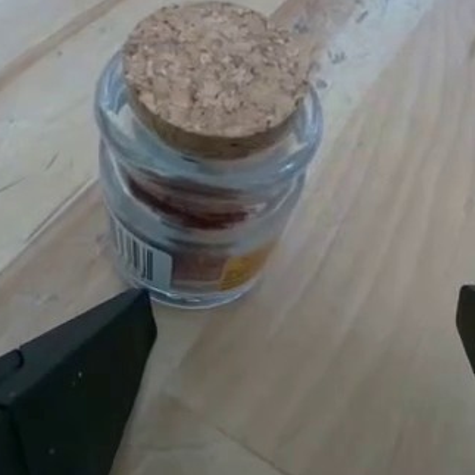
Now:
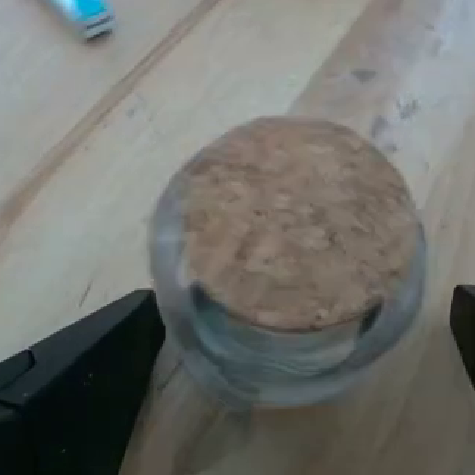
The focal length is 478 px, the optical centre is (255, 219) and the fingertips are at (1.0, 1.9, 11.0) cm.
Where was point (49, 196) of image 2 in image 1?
[25, 82]
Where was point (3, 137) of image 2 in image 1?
out of view
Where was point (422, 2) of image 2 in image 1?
out of view
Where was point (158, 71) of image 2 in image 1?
[127, 3]
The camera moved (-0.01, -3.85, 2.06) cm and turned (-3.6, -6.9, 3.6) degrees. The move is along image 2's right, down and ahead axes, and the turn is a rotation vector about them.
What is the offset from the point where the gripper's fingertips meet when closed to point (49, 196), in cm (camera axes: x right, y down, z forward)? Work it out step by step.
In image 1: (25, 82)
Lens distortion: small
With the camera's turn undone = (25, 82) rotated by (3.6, 6.9, -3.6) degrees = (80, 69)
Shift in y = 69 - 196 = -127 px
Pixels from centre = 69 - 219 = -150 px
Depth = (focal length * move down - pixels from centre * move ahead) / shift = (478 * (-3.85) - (-150) * 2.06) / (-127) = (-1840.3 - (-309)) / (-127) = -1531.3 / (-127) = 12.1 cm
Right of the camera = (x - centre x) * depth / focal length = (49 - 255) * 12.1 / 478 = -5.2 cm
Down from the camera = (y - centre y) * depth / focal length = (196 - 219) * 12.1 / 478 = -0.6 cm
Offset = (right, down, depth) - fingertips = (-5.2, -0.6, 12.1) - (1.0, 1.9, 11.0) = (-6.2, -2.5, 1.1) cm
Would closing now pinch that exact spot? no
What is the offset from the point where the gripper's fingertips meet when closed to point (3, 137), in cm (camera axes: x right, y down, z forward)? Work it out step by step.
In image 1: out of view, so can't triangulate
Depth by eye ~ 13.0 cm
Right of the camera = (x - centre x) * depth / focal length = (3 - 255) * 13.0 / 478 = -6.9 cm
Down from the camera = (y - centre y) * depth / focal length = (137 - 219) * 13.0 / 478 = -2.2 cm
Offset = (right, down, depth) - fingertips = (-6.9, -2.2, 13.0) - (1.0, 1.9, 11.0) = (-7.9, -4.1, 2.0) cm
Would closing now pinch that exact spot? no
